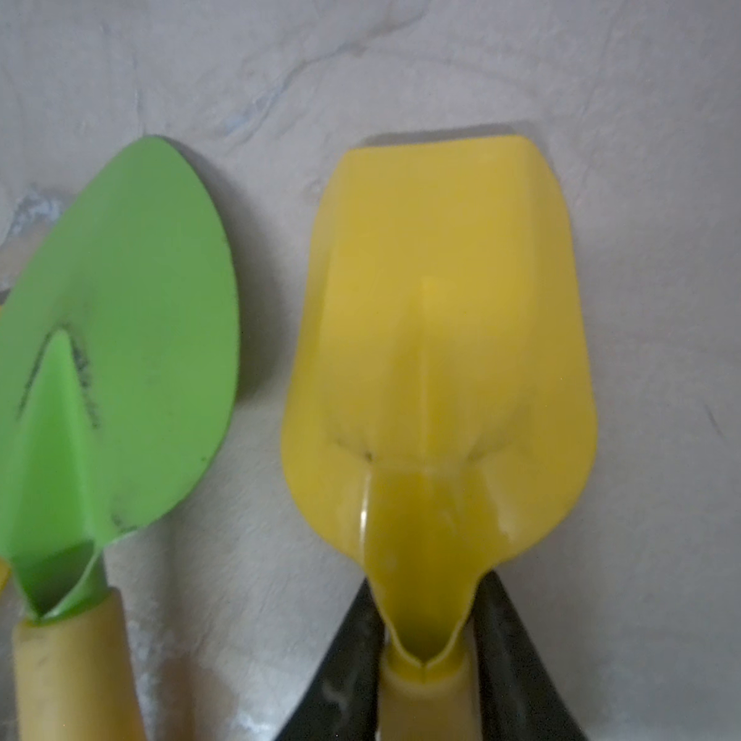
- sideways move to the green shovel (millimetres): 69 left
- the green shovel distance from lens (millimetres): 86
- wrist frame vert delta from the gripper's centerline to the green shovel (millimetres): 45 up
